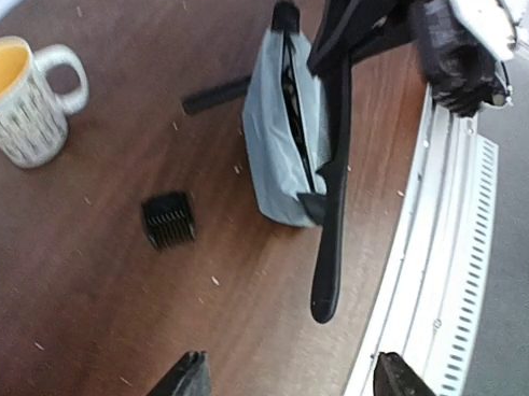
For someone standing behind the camera and looking the same way, is the black comb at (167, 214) to their left or right?
Left.
Cropping steadily from the left border, which object starts losing pixels first: the mug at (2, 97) or the black comb?
The mug.
To push the mug toward the gripper, which side of it should your hand go on, right or left, as seen from the camera?
Left.
